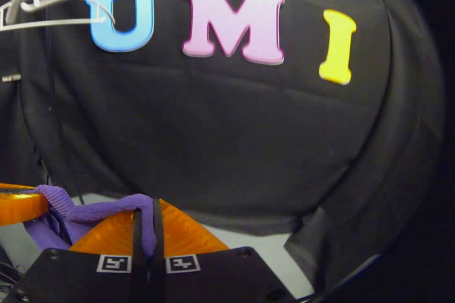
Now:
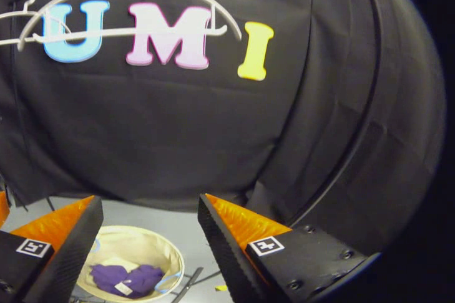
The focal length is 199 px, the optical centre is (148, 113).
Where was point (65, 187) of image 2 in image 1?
[110, 186]
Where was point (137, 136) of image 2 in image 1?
[192, 142]
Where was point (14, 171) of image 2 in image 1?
[57, 163]
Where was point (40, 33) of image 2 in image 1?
[88, 21]
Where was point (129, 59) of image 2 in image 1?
[186, 49]
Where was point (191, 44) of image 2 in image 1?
[261, 33]
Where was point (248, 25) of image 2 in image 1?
[327, 14]
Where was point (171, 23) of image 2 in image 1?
[234, 7]
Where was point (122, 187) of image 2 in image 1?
[170, 195]
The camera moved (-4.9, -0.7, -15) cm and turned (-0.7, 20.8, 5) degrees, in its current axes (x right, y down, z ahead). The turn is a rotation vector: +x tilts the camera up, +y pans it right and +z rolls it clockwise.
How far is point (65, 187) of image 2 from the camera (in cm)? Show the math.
In image 1: (110, 186)
Lens distortion: too large to triangulate
Depth ≈ 113.2 cm
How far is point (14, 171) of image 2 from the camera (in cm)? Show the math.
In image 1: (57, 163)
Lens distortion: too large to triangulate
Depth ≈ 105.5 cm
